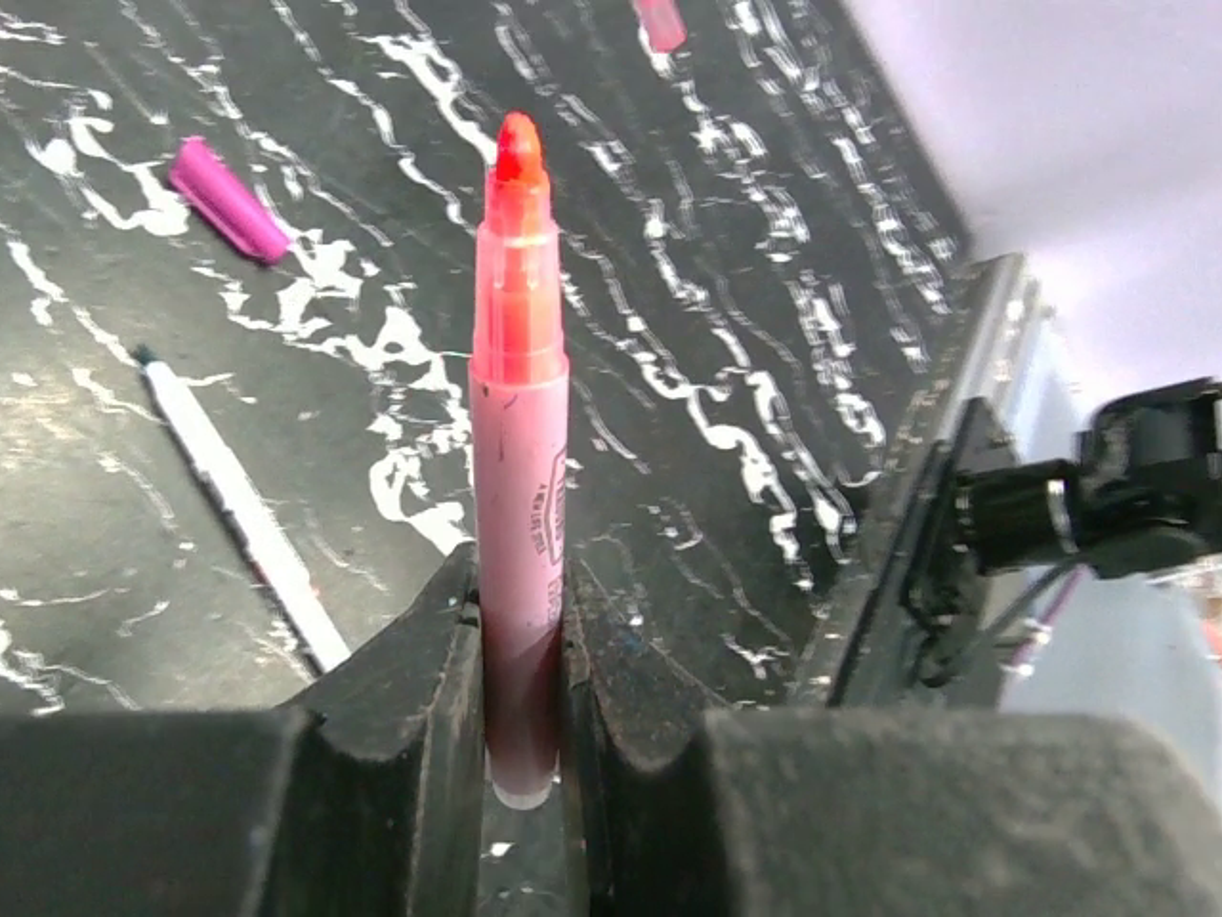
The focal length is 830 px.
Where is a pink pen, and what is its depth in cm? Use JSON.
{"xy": [518, 352], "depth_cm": 8.6}
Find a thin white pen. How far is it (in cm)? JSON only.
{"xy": [214, 463], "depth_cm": 23.2}
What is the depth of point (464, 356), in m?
0.304
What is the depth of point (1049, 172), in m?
0.626
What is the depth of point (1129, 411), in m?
0.441
